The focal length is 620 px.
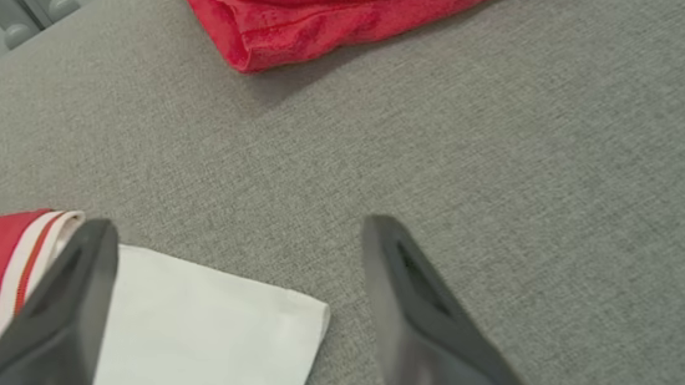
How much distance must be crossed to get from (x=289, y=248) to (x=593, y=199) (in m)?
0.098

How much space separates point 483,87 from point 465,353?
177 millimetres

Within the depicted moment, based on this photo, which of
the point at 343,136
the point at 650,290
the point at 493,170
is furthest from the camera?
the point at 343,136

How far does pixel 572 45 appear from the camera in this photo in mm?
249

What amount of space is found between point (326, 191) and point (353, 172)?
0.040 feet

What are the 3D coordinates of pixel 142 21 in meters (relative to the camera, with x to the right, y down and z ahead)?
(-0.119, -0.103, 0.356)

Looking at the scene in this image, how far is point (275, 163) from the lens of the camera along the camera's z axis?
248 millimetres

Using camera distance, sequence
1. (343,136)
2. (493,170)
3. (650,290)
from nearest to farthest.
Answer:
1. (650,290)
2. (493,170)
3. (343,136)

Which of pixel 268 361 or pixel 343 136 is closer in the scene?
pixel 268 361

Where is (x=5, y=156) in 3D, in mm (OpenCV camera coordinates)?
(-181, -19, 306)

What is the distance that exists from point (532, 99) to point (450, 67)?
3.5 cm

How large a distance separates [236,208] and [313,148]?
1.54 inches

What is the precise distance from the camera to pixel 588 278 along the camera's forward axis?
0.641 feet

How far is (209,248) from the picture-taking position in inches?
9.09

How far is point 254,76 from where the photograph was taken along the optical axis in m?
0.285

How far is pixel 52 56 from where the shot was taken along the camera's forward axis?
0.371 metres

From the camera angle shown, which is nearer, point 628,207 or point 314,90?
point 628,207

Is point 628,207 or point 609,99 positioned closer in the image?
point 628,207

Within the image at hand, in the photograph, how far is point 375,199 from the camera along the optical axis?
0.741ft

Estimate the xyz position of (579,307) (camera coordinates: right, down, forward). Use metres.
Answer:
(0.066, 0.033, 0.191)

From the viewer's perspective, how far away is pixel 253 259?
22.3cm

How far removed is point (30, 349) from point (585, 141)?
194 millimetres

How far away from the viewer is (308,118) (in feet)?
0.848
